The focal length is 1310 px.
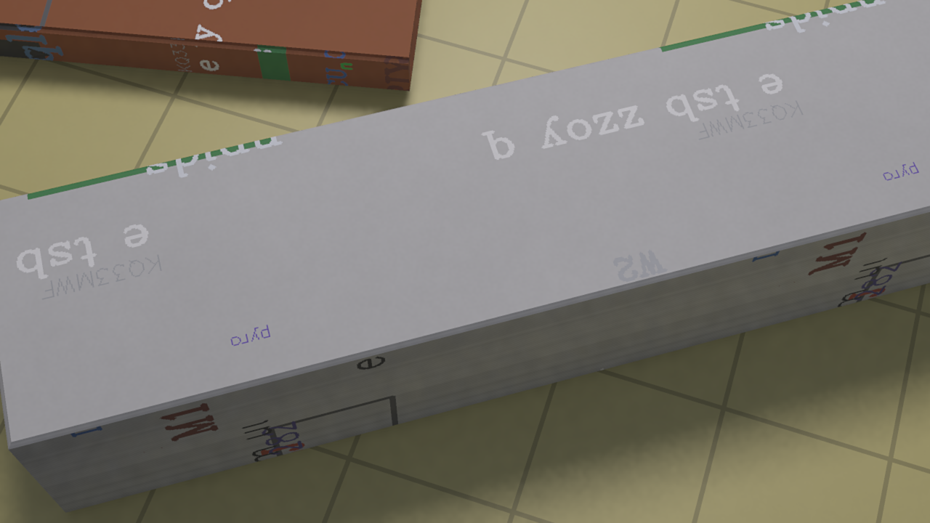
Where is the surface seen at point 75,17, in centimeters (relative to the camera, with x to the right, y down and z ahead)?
(-8.3, -5.2, 27.9)

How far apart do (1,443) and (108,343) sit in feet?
0.15

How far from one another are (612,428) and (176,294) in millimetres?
86

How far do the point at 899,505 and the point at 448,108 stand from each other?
0.366 ft

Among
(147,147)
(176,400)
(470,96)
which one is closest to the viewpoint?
(176,400)

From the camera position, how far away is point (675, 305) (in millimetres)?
237

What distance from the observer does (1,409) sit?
251 mm

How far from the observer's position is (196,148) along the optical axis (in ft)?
0.91

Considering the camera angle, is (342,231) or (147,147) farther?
(147,147)

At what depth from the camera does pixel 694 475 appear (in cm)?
24.7

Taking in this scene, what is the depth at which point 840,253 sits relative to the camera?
0.24 meters

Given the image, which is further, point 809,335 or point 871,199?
point 809,335

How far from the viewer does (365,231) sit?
0.748 ft

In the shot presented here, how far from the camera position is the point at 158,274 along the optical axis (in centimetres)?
22.4

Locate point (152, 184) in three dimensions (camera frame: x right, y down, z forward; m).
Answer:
(-0.055, -0.014, 0.232)

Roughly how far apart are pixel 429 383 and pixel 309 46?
83mm

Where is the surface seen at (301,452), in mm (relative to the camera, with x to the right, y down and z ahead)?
(-31, 36, 248)

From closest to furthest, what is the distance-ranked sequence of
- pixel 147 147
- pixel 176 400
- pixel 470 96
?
pixel 176 400 → pixel 470 96 → pixel 147 147

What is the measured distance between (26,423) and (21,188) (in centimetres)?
7.8

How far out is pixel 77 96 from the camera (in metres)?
0.28

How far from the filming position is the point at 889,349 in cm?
25.9

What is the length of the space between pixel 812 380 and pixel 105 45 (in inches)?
6.38
